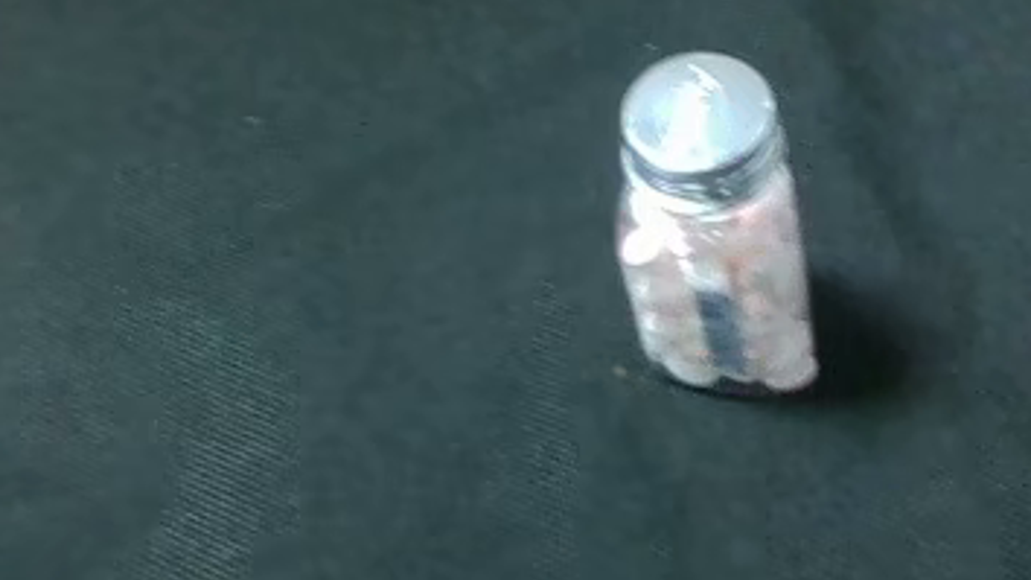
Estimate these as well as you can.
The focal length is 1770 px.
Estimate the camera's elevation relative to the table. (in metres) The lens's height over the table is 0.356 metres.
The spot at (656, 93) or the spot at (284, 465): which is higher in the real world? The one that's higher is the spot at (656, 93).
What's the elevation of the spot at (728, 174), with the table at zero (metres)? Relative to the table, the height of the spot at (728, 174) is 0.078 metres.
